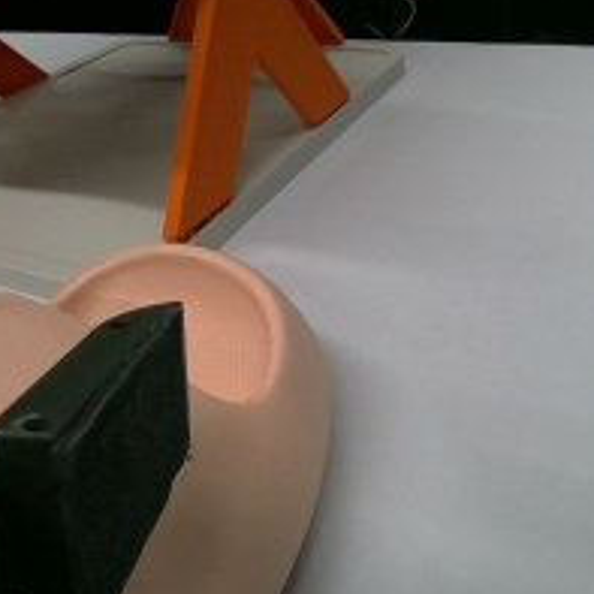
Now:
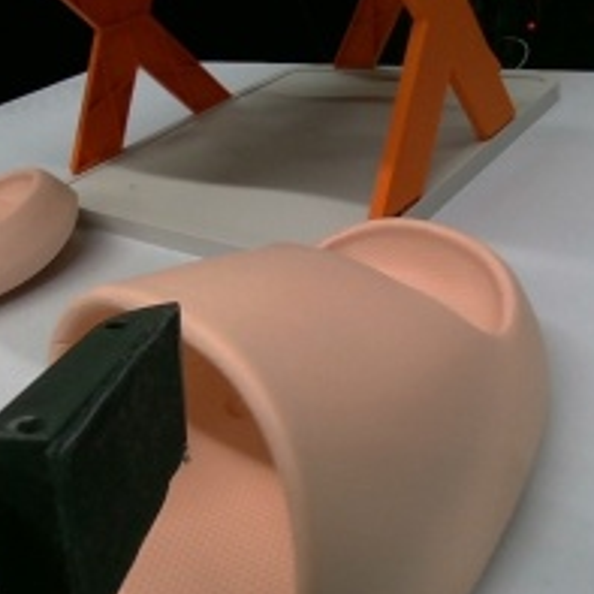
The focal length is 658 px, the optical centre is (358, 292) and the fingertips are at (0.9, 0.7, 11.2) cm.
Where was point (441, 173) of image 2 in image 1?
[259, 169]
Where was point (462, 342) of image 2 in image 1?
[201, 416]
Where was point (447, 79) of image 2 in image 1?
[252, 63]
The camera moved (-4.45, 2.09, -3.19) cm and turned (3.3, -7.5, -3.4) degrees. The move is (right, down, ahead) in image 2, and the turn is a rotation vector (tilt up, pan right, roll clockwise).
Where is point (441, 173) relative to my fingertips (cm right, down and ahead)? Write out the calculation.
In image 1: (259, 169)
Lens distortion: small
With the camera's turn undone = (259, 169) rotated by (-3.3, 7.5, 3.4) degrees = (353, 206)
Disparity in x = 353 - 441 = -88 px
Pixels from centre = 353 - 358 = -5 px
Depth = (focal length · move right - pixels from centre · move ahead) / disparity = (658 · (-4.45) - (-5) · (-3.19)) / (-88) = (-2928.1 - 15.95) / (-88) = -2944.05 / (-88) = 33.5 cm
Right of the camera = (x - centre x) · depth / focal length = (441 - 358) · 33.5 / 658 = 4.2 cm
Down from the camera = (y - centre y) · depth / focal length = (173 - 292) · 33.5 / 658 = -6.1 cm
Offset = (right, down, depth) - fingertips = (4.2, -6.1, 33.5) - (0.9, 0.7, 11.2) = (3.3, -6.8, 22.3) cm
Is that point where the fingertips would close? no
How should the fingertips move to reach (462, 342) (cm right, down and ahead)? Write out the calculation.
In image 1: (201, 416)
Lens distortion: small
With the camera's turn undone = (201, 416) rotated by (-3.3, 7.5, 3.4) degrees = (280, 445)
Disparity in x = 280 - 462 = -182 px
Pixels from centre = 280 - 358 = -78 px
Depth = (focal length · move right - pixels from centre · move ahead) / disparity = (658 · (-4.45) - (-78) · (-3.19)) / (-182) = (-2928.1 - 248.82) / (-182) = -3176.92 / (-182) = 17.5 cm
Right of the camera = (x - centre x) · depth / focal length = (462 - 358) · 17.5 / 658 = 2.8 cm
Down from the camera = (y - centre y) · depth / focal length = (342 - 292) · 17.5 / 658 = 1.3 cm
Offset = (right, down, depth) - fingertips = (2.8, 1.3, 17.5) - (0.9, 0.7, 11.2) = (1.9, 0.6, 6.3) cm
Is that point where the fingertips would close? no
